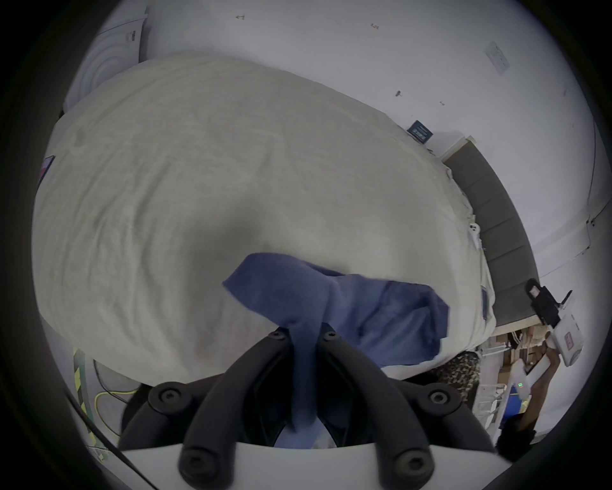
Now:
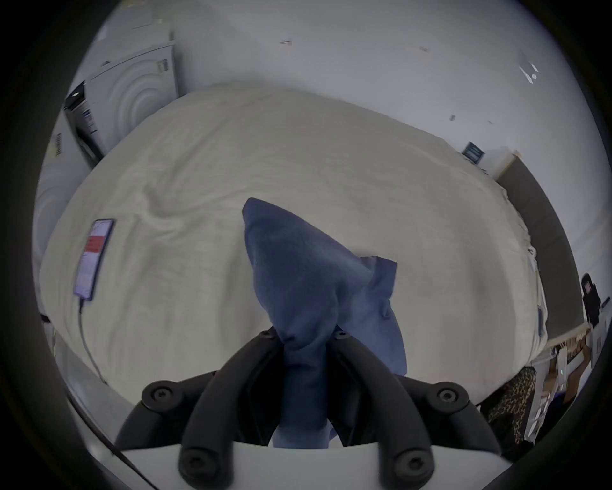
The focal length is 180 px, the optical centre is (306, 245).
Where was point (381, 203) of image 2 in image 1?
[242, 128]
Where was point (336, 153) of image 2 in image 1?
[225, 97]
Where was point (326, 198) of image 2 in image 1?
[188, 124]
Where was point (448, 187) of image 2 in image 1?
[357, 137]
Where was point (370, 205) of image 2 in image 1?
[228, 129]
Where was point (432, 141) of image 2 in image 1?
[366, 110]
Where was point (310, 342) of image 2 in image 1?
on the gripper
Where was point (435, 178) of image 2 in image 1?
[340, 127]
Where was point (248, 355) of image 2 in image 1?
on the gripper
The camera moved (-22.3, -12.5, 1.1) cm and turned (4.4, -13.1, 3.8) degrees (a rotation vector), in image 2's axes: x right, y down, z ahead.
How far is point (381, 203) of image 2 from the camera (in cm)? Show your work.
In image 1: (242, 128)
Lens distortion: too large to triangulate
Depth ≈ 34.0 cm
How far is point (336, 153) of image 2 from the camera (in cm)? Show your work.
In image 1: (225, 97)
Lens distortion: too large to triangulate
Depth ≈ 39.3 cm
